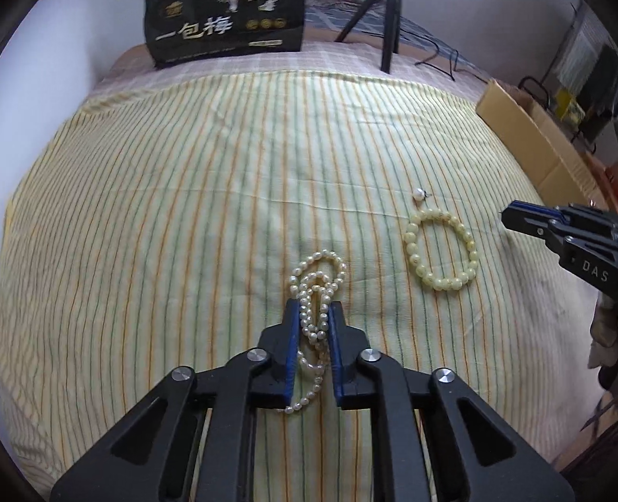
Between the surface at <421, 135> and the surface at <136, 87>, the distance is 35.3 centimeters.
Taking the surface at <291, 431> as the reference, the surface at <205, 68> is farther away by 13.3 centimeters.
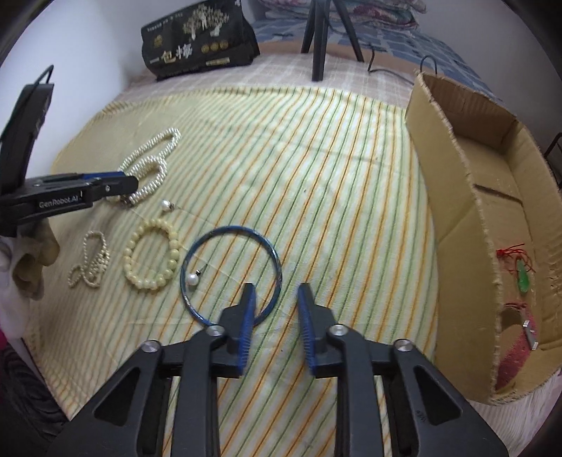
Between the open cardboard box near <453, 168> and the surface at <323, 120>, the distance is 13.4 centimeters.
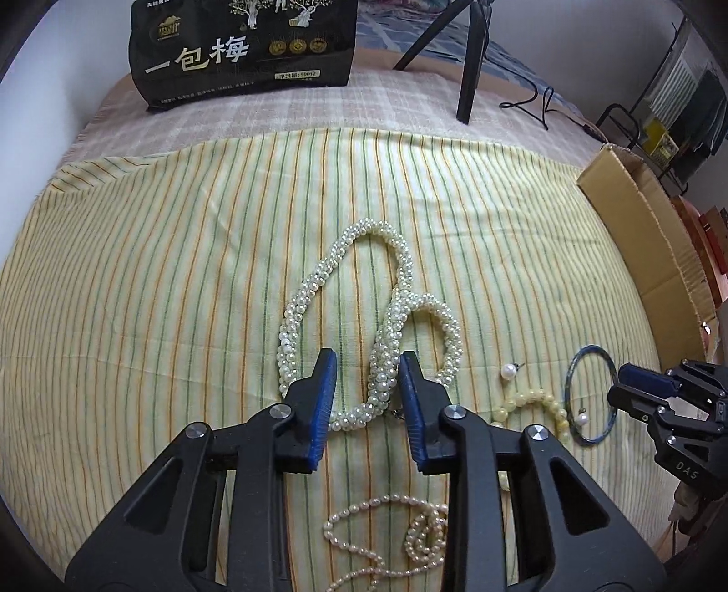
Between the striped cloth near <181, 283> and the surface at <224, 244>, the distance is 3.2 centimeters.
